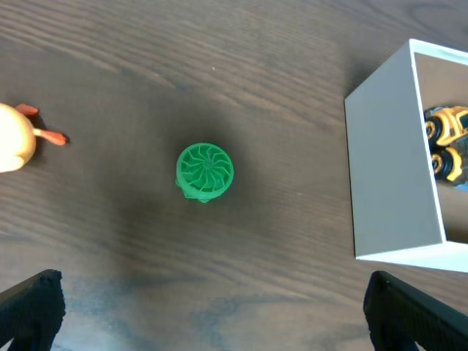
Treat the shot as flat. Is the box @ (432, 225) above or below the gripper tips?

In the shot, the box @ (432, 225) is above the gripper tips.

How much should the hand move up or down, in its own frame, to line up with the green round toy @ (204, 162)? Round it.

The gripper should go 4 centimetres down.

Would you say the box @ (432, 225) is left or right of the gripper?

Right.

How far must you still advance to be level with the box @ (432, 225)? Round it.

The box @ (432, 225) is 12 centimetres ahead.

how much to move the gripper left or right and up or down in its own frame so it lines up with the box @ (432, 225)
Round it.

The gripper should go 16 centimetres right and 6 centimetres down.

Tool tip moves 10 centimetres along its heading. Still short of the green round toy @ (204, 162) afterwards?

Yes.

